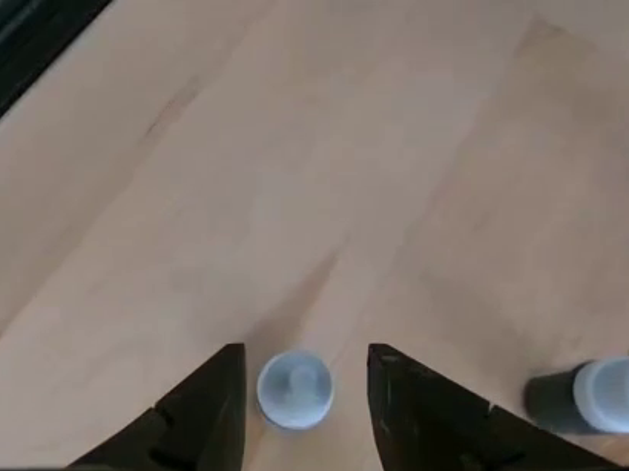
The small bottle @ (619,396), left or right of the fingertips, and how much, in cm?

right: 7.1

